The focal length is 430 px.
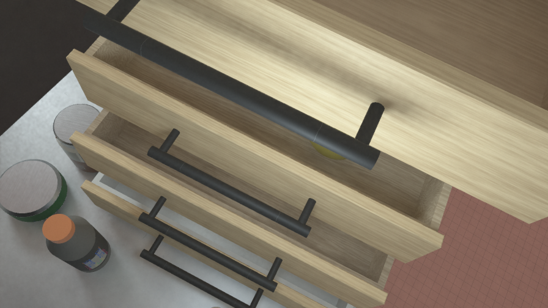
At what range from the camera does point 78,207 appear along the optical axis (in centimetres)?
62.4

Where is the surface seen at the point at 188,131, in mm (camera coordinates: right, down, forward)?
(-81, -21, 408)

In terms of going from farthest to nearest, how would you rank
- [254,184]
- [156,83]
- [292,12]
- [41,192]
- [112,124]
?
[41,192]
[112,124]
[156,83]
[254,184]
[292,12]

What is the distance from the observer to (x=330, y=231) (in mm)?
537

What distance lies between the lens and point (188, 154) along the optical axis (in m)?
0.556

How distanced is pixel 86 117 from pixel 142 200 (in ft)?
0.451

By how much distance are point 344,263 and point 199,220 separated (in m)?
0.181

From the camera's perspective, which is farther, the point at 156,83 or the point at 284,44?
the point at 156,83

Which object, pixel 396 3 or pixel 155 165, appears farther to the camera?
pixel 155 165

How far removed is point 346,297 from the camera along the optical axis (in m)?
0.487

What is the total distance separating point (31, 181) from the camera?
1.954 feet

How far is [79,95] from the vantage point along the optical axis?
0.698 meters

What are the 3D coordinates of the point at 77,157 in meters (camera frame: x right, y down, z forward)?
(-0.270, 0.005, 0.593)

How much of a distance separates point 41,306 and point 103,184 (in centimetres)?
18.0

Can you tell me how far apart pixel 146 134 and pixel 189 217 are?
128 millimetres

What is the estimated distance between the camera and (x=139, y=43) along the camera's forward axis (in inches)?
8.74

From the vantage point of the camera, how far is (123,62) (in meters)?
0.475
